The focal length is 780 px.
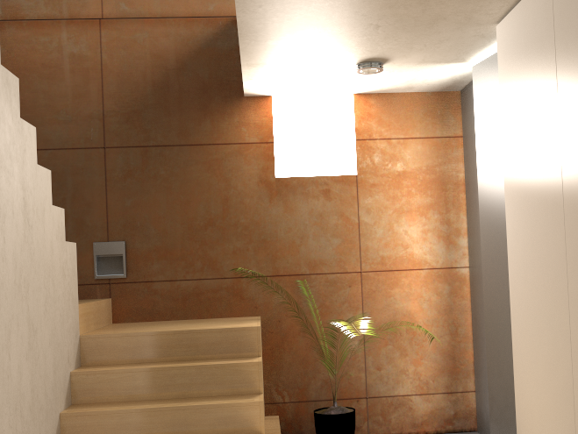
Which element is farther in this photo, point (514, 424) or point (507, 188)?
point (514, 424)

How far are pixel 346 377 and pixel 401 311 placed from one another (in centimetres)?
63

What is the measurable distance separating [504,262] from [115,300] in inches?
108

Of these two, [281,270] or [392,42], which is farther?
[281,270]

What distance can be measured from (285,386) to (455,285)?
4.76 feet

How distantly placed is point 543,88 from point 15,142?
7.84ft

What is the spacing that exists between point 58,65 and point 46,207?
79.4 inches

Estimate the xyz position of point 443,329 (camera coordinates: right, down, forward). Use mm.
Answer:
(1136, 826, 5652)

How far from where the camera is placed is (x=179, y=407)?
4.07 meters

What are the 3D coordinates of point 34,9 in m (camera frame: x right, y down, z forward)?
(-1.84, -1.50, 5.81)

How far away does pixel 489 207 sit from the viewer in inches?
187

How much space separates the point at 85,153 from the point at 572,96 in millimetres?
3597

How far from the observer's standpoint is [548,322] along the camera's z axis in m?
3.52

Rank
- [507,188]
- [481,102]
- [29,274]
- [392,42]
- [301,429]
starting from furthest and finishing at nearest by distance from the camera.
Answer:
[301,429]
[481,102]
[392,42]
[507,188]
[29,274]

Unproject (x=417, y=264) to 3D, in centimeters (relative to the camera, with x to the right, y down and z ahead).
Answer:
(94, 35, 568)

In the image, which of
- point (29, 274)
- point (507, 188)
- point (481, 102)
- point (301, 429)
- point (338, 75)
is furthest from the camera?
point (301, 429)

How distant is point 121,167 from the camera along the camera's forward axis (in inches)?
222

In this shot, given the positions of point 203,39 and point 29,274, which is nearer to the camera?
point 29,274

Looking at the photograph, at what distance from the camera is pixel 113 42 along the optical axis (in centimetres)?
571

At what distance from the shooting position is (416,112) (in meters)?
5.76

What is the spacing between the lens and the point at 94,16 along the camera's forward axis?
5818 mm

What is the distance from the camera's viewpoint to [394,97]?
5756 mm

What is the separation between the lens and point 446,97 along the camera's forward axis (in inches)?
227
